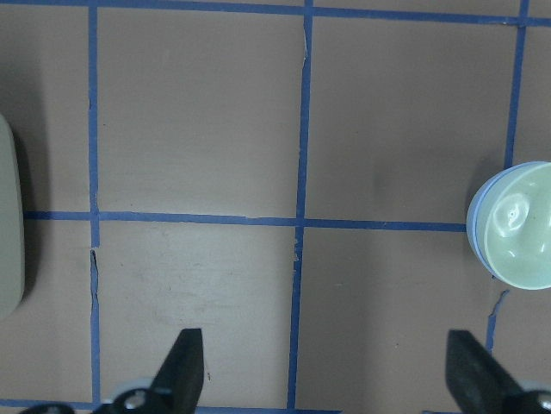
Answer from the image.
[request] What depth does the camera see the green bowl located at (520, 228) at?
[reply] 46.1 cm.
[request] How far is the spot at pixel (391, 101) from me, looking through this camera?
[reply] 45.9 cm.
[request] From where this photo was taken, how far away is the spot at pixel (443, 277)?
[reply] 48.4 cm.
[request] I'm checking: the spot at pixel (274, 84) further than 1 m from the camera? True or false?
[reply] False.
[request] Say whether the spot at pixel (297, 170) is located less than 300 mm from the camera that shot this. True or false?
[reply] False.
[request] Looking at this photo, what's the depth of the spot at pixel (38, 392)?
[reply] 50.0 cm.
